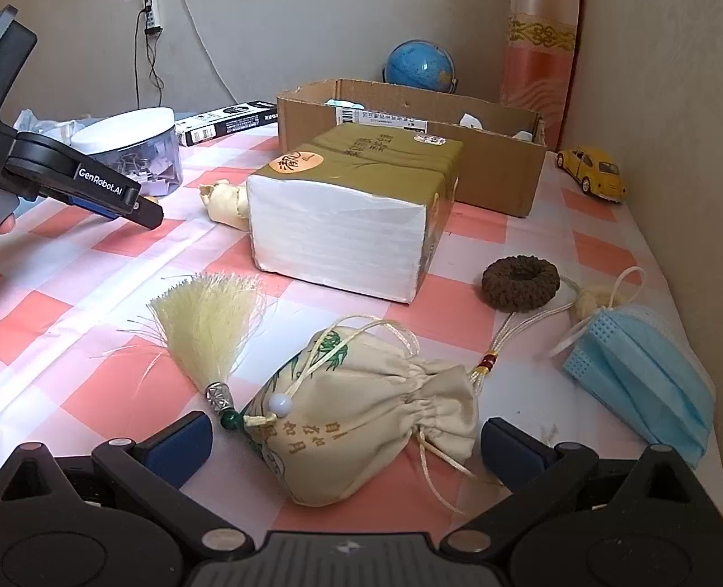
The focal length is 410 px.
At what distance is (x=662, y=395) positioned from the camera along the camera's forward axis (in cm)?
14.3

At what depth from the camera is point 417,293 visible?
0.744ft

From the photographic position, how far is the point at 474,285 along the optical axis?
0.798 ft

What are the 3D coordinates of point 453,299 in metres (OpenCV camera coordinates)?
(0.052, 0.003, 0.231)

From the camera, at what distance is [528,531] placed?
0.185 ft

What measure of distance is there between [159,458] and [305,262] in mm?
152

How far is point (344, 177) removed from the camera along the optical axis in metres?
0.206

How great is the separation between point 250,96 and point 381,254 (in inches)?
59.25

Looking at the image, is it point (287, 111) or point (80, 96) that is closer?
point (287, 111)

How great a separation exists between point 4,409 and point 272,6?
5.017ft

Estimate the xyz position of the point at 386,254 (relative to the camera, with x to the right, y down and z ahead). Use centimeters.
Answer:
(1.2, -1.9, 20.9)

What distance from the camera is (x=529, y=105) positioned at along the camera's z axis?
0.818 meters

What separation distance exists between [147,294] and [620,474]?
0.787ft

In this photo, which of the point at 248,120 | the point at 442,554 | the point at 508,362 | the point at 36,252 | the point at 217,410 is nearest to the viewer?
the point at 442,554

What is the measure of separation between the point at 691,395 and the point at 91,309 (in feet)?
1.044

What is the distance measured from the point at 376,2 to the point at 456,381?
1.404m

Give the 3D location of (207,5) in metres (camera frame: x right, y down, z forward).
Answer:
(-0.573, -1.123, 1.245)

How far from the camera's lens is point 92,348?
0.183 m

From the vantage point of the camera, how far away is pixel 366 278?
0.221 m

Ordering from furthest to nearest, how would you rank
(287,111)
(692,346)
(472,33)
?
(472,33) > (287,111) > (692,346)

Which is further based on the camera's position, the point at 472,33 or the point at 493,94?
the point at 493,94

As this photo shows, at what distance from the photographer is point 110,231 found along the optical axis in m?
0.287
